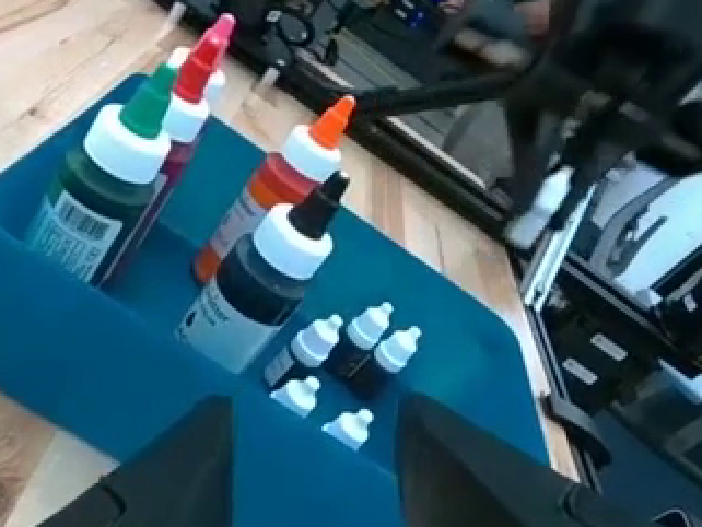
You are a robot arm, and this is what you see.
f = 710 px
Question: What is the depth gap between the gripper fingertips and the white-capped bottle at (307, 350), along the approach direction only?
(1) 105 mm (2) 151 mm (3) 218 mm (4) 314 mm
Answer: 3

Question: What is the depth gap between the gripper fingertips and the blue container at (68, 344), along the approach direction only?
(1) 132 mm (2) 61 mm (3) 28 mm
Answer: 1

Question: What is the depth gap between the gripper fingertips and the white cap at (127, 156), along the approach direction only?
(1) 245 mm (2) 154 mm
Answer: 2

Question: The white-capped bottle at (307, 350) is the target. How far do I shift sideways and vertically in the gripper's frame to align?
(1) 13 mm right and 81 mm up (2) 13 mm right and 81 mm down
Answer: 2

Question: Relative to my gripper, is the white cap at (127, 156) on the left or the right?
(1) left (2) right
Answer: 1

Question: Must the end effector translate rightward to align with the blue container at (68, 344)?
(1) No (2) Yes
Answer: 1

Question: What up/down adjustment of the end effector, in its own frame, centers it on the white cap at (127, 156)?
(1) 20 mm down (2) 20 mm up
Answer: 2

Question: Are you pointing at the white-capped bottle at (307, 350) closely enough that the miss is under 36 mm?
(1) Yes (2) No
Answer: 2

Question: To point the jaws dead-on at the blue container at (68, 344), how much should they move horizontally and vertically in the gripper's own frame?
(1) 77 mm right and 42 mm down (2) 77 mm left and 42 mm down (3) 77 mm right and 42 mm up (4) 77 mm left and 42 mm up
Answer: 2

